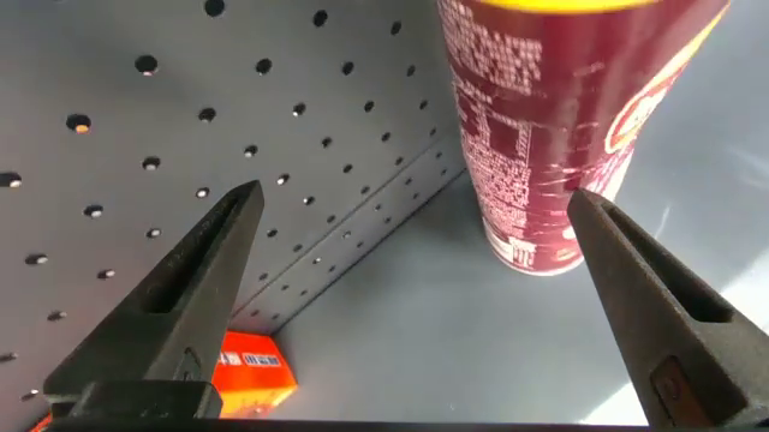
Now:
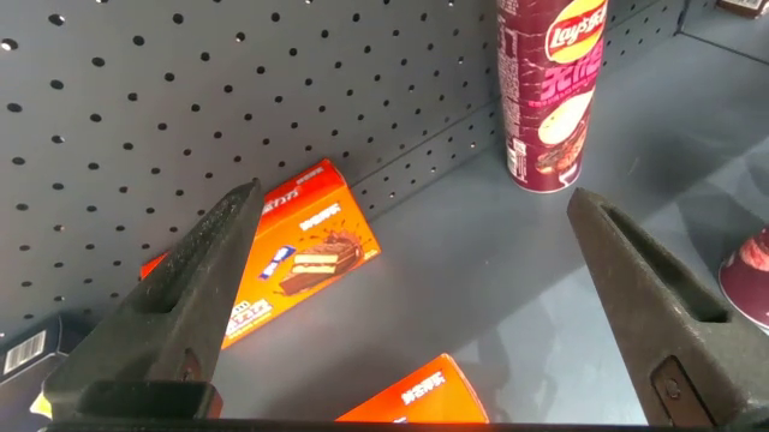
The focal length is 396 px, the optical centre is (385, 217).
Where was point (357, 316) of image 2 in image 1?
out of view
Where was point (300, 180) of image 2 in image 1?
hidden
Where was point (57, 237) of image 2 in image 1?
out of view
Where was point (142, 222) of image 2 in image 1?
out of view
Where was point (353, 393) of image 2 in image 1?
out of view
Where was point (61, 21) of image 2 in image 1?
out of view
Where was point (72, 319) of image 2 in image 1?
out of view
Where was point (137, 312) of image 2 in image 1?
on the gripper
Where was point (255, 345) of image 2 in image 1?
out of view
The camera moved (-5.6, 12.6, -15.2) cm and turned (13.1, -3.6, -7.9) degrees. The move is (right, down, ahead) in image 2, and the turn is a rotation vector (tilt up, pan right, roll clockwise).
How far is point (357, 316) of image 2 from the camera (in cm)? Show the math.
In image 1: out of view, so can't triangulate
Depth ≈ 34.9 cm
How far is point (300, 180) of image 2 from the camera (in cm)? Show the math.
In image 1: hidden, so can't triangulate
Depth ≈ 32.3 cm
